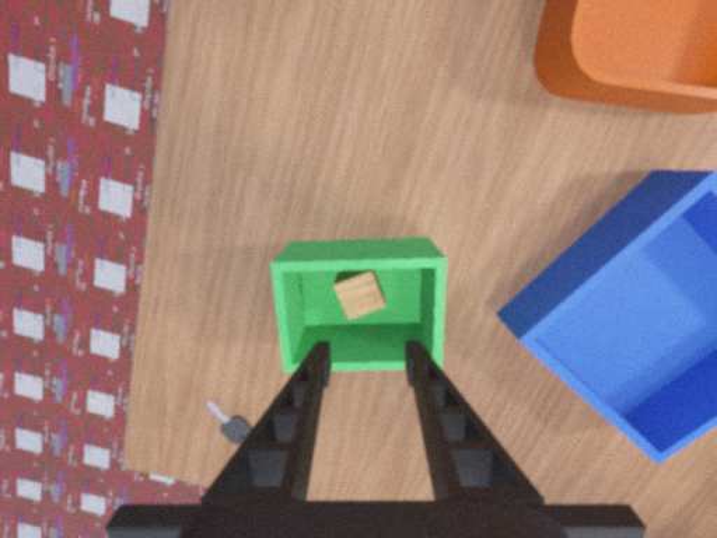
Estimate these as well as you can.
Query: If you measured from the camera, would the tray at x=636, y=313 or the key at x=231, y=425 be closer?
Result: The tray
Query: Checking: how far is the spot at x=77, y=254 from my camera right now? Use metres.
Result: 1.084 metres
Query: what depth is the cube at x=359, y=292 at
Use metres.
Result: 0.224 metres
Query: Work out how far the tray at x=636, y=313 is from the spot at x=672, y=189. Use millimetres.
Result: 99 millimetres
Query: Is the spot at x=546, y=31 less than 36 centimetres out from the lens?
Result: Yes
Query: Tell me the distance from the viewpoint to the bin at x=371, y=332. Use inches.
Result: 9.7 inches
